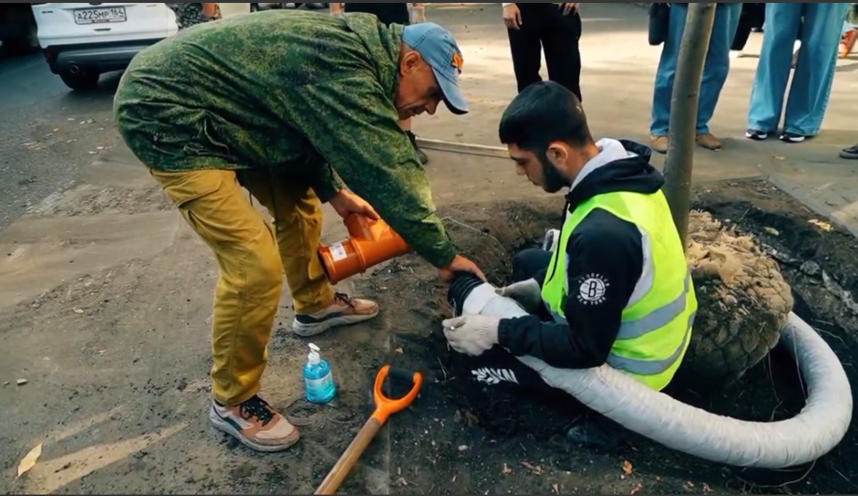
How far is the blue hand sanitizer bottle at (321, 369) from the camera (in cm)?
263.1
